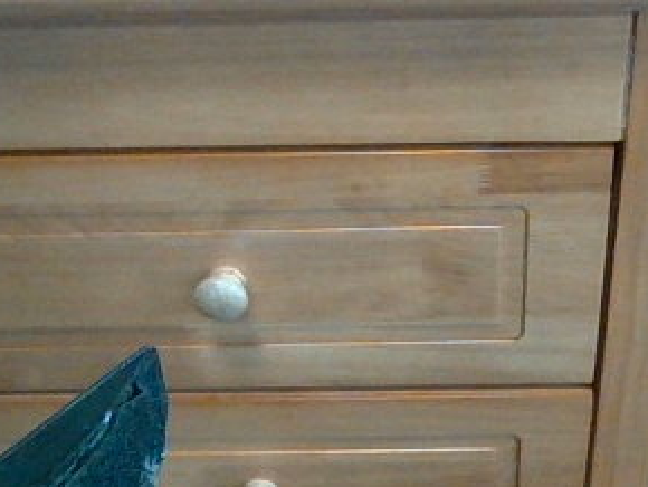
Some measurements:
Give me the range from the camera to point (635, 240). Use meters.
Looks like 0.409 m.

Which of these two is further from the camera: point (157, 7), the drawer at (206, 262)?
I'd go with the drawer at (206, 262).

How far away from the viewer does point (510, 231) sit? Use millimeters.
Its depth is about 418 mm.

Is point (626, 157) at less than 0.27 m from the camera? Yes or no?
No.

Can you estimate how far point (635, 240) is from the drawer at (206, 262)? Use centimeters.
roughly 20.8 cm

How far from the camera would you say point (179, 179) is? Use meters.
0.421 m.

